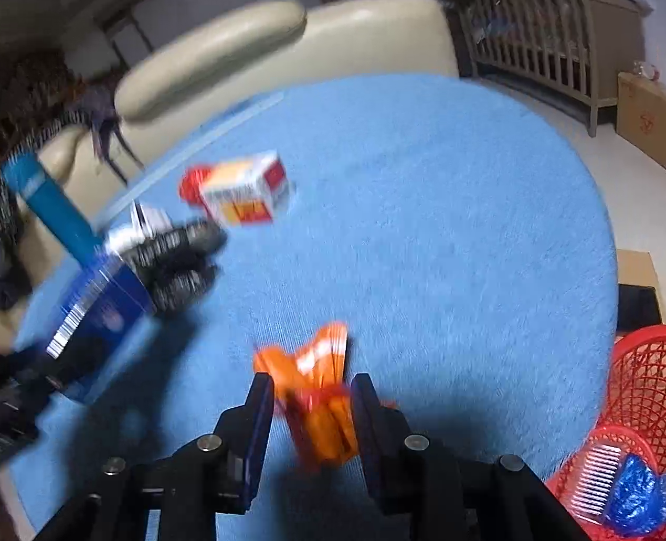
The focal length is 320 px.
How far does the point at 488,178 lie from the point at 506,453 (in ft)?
0.689

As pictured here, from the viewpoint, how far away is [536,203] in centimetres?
20.7

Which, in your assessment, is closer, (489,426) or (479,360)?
(489,426)

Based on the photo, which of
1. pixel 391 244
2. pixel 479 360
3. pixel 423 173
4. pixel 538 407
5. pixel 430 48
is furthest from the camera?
pixel 430 48

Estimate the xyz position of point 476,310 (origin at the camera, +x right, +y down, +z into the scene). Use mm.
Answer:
(81, 21, 168)

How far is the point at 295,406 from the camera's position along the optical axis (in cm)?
14.1

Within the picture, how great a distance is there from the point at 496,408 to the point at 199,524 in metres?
0.134

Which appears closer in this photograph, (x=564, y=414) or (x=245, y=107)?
(x=564, y=414)

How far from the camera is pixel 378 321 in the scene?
0.184m

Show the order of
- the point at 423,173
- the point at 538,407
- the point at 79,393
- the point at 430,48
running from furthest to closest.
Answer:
1. the point at 430,48
2. the point at 423,173
3. the point at 538,407
4. the point at 79,393

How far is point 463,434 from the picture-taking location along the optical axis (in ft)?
0.413

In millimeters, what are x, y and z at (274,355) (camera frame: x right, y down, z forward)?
(-31, 45, 164)

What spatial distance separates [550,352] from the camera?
5.33 inches

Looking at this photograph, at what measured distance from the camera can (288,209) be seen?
29.8 centimetres

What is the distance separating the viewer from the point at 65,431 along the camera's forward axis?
0.192m

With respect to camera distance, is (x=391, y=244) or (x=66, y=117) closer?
(x=391, y=244)

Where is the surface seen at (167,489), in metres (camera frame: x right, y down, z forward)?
(-0.035, 0.047, 0.051)

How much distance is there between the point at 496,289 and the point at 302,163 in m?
0.266

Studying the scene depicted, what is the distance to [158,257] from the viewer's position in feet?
0.748

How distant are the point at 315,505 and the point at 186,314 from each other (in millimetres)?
183

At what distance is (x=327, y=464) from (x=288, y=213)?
22.1 centimetres

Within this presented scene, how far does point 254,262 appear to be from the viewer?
0.855 ft

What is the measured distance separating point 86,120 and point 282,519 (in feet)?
3.827
